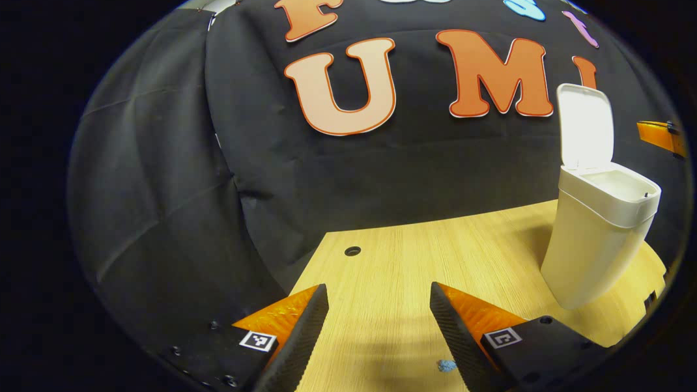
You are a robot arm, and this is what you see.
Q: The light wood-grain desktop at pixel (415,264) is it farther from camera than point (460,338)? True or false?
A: true
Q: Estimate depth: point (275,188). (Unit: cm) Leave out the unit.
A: 60.5
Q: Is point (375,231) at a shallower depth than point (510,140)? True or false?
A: false
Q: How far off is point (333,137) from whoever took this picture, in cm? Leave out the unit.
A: 53.5
